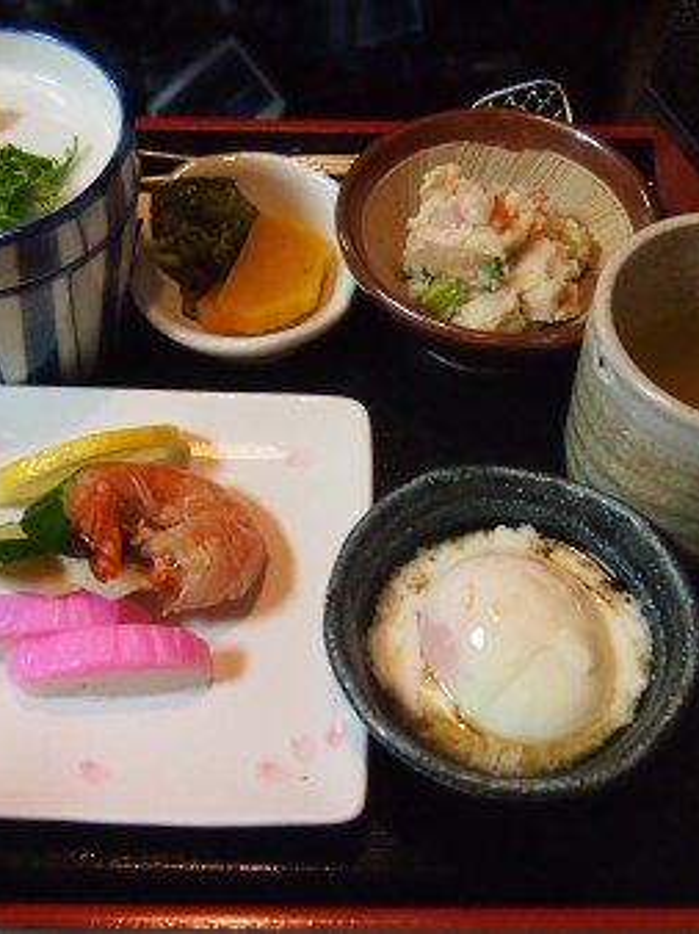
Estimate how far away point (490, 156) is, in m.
0.45
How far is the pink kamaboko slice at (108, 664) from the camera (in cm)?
34.3
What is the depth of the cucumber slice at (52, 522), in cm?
36.3
